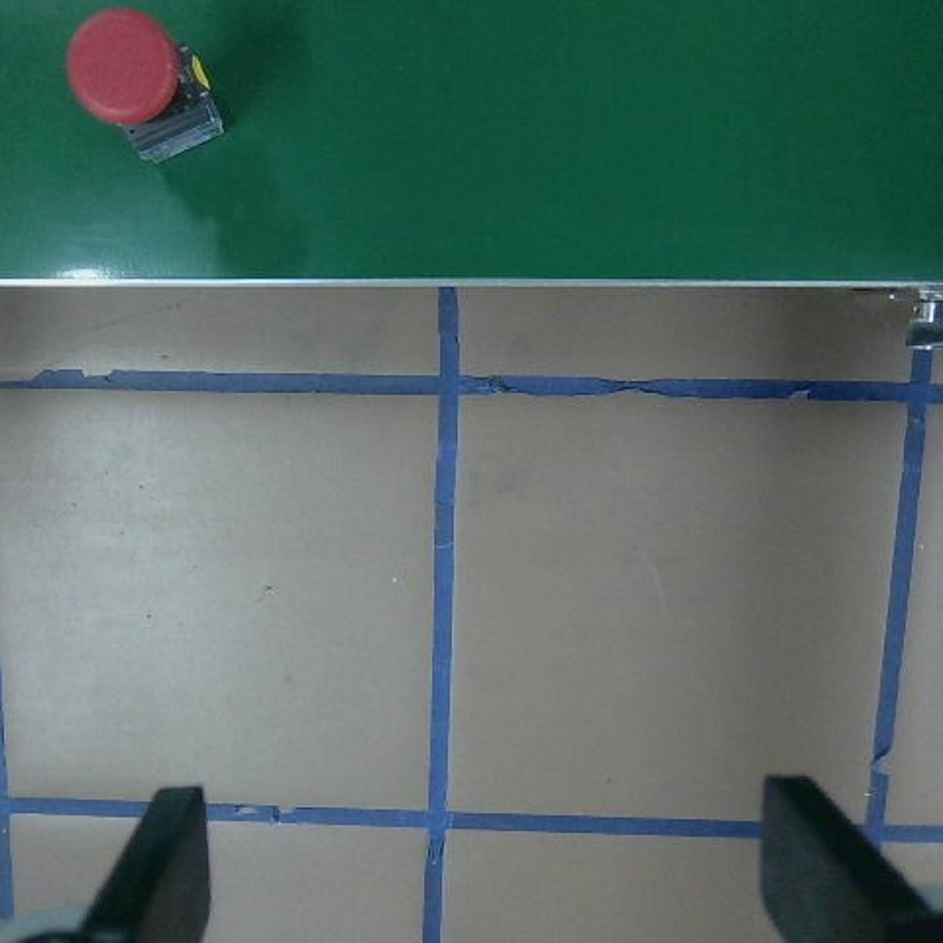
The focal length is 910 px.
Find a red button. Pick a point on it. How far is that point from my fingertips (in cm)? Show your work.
Where the fingertips would meet: at (477, 800), depth ≈ 16.0 cm
Red button: at (120, 57), depth ≈ 32.9 cm
Ahead = object depth - fingertip depth = 32.9 - 16.0 = 16.9 cm
Right of the fingertips ≈ -11.6 cm
Down from the fingertips ≈ -20.7 cm
Distance = √(ahead² + right² + down²) = √(16.9² + (-11.6)² + (-20.7)²) = 29.1 cm
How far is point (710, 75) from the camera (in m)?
0.373
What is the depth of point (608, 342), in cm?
46.4
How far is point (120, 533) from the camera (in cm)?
48.8
